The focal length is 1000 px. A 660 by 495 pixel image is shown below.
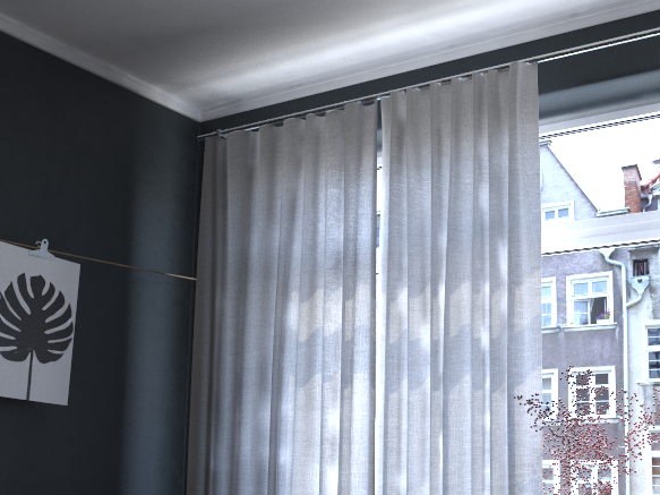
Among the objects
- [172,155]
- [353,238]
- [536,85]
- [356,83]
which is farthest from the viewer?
[172,155]

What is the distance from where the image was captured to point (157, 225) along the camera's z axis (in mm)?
4581

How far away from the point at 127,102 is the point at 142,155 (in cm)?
24

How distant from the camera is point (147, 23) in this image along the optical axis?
13.2 feet

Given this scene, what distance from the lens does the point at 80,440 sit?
4.05 metres

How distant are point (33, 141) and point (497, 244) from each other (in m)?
1.88

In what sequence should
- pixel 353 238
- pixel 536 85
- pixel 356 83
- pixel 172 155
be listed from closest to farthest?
pixel 536 85, pixel 353 238, pixel 356 83, pixel 172 155

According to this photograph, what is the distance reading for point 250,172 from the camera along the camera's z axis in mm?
4455

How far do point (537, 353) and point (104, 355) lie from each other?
5.98 feet

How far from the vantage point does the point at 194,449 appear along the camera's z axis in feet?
14.0

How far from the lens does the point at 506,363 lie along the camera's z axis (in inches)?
140

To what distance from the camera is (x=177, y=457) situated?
4.50m

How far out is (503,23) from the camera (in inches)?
155

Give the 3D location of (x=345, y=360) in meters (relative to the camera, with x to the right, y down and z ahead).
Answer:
(0.06, 0.44, 3.91)

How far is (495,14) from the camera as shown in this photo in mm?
3877

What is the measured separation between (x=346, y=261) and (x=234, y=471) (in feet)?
3.31

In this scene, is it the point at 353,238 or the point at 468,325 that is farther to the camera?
the point at 353,238

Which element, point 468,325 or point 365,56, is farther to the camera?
point 365,56

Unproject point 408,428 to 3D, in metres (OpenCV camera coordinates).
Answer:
(0.29, 0.67, 3.67)

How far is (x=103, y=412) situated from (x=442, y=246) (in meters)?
1.58

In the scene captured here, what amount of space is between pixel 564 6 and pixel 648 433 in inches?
62.7

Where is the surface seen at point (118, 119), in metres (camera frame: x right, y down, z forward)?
(-0.93, -0.56, 4.46)

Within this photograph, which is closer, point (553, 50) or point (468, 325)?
point (468, 325)
